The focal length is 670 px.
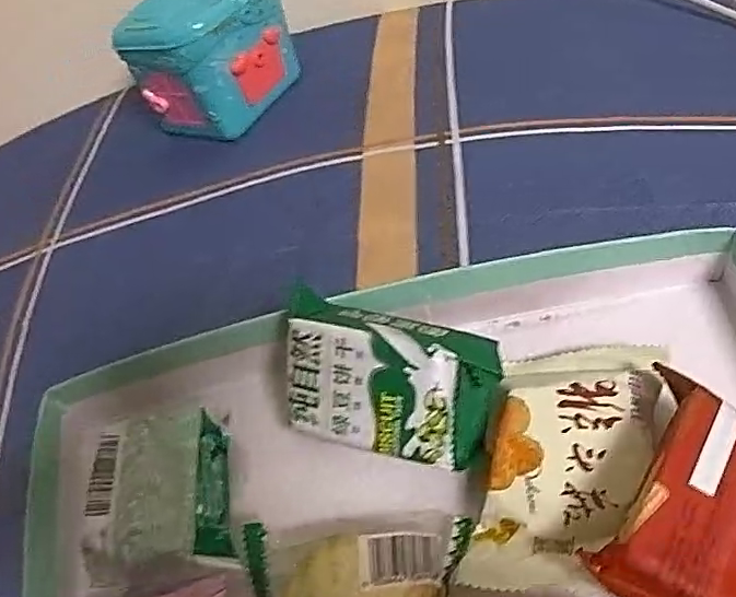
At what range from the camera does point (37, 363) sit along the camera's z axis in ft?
1.05

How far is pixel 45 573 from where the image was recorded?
22.6cm

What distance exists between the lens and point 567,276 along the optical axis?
0.25 metres

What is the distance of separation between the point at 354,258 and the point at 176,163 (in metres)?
0.15

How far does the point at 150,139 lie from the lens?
41.2 cm

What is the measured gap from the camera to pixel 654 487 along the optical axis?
0.17 meters

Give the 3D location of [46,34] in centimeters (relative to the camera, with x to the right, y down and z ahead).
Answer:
(-24.4, -20.4, 43.2)

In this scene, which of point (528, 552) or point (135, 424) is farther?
point (135, 424)

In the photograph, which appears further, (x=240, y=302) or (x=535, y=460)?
(x=240, y=302)

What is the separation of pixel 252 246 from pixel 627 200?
173mm

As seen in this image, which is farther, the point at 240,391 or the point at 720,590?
the point at 240,391

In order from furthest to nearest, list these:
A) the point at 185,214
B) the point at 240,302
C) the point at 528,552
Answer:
the point at 185,214 > the point at 240,302 > the point at 528,552

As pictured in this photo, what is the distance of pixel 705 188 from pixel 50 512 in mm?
315

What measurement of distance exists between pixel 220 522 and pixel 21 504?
12.3cm

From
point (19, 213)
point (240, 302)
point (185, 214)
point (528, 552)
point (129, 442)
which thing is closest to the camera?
point (528, 552)

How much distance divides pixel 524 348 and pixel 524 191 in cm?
8.5

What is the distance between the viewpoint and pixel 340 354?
0.22 m

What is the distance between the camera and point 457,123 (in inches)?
13.37

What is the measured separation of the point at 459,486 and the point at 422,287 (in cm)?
7.4

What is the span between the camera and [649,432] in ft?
0.65

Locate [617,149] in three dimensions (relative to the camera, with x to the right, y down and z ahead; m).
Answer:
(0.115, -0.076, 0.305)

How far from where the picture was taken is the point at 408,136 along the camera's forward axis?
0.34m

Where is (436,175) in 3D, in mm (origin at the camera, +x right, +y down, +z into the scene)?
(30, -59, 317)
